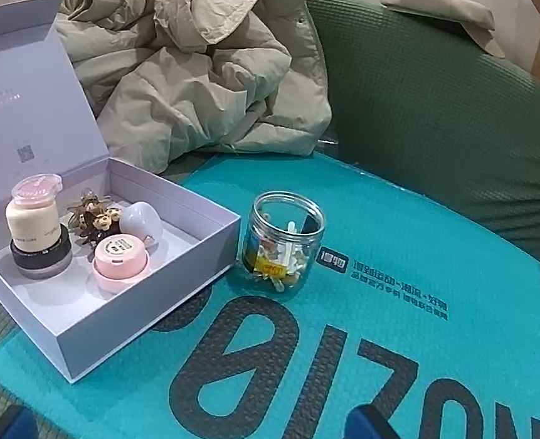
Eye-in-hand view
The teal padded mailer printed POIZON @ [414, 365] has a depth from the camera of 35.9 centimetres.
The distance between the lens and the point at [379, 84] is 67.1 centimetres.
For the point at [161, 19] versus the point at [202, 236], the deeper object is the point at [161, 19].
